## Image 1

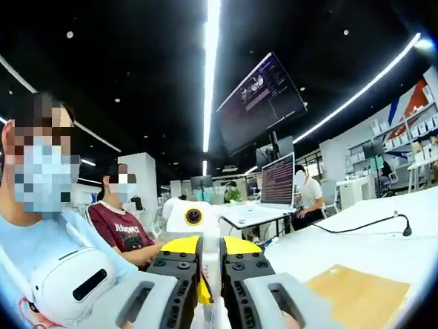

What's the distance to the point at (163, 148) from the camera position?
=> ~4.40 m
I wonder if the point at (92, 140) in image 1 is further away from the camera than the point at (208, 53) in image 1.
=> yep
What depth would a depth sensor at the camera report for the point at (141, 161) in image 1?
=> ~4.26 m
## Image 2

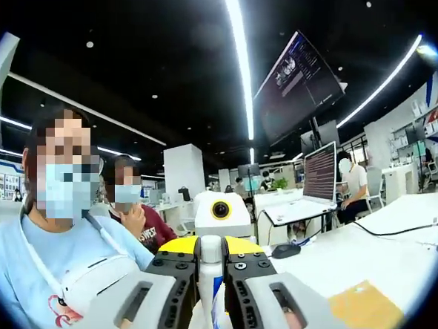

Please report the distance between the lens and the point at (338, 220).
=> ~1.61 m
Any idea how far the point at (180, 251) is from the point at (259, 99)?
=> ~1.00 m
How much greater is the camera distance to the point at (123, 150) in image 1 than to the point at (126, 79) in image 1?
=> ~2.11 m
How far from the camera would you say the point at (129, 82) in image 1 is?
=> ~1.97 m
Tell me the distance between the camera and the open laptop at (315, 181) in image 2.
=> ~0.63 m
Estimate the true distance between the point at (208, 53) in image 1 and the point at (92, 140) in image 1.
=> ~3.63 m
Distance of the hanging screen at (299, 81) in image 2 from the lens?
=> ~0.55 m
